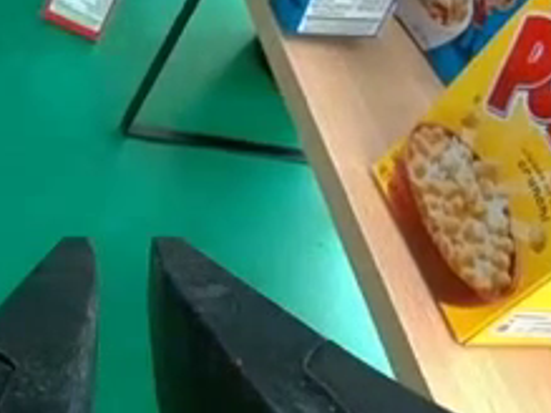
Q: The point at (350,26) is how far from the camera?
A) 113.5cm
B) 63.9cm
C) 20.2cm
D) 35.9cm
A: D)
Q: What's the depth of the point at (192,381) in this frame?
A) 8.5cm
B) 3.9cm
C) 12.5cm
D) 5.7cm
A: A)
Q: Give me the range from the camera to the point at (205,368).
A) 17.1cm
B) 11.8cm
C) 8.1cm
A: C)
